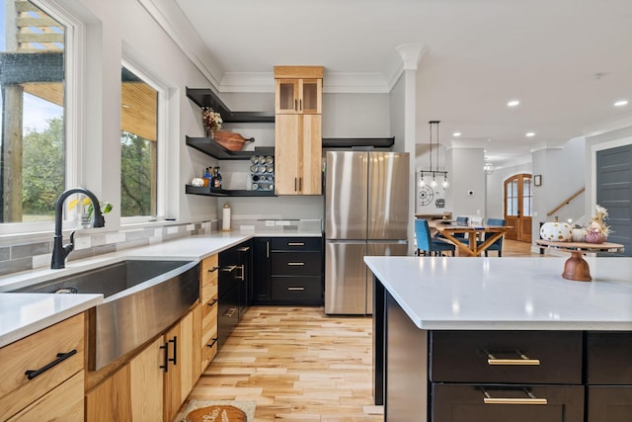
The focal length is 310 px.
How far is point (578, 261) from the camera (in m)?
1.252
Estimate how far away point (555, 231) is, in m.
1.293
